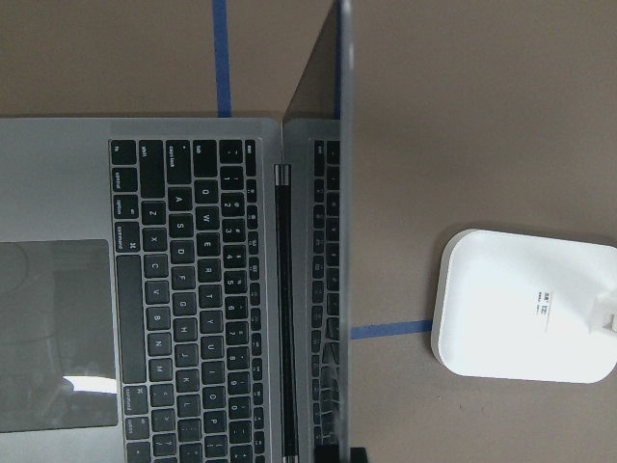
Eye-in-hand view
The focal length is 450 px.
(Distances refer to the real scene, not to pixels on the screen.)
[request] The point at <337, 348> from the point at <391, 137>, distance?
[reply] 24.4 centimeters.
[request] Compare the depth of the point at <222, 213> and the point at <337, 348>. Which is farther?
[reply] The point at <222, 213>.
[request] Out of the point at <597, 150> and the point at <108, 75>, which one is the farther away?
[reply] The point at <597, 150>.
[request] How far is the point at <404, 114> from where the picture was taken?
[reply] 35.4 centimeters.
[request] Give the depth of the point at <391, 137> relative to the camera.
[reply] 35.3 centimeters.
[request] Next, the distance between the point at <404, 114> and the point at <222, 213>.
[reply] 16.2 centimeters.
[request] distance the point at <597, 150> and the point at <108, 75>
[reply] 39.7 centimeters.
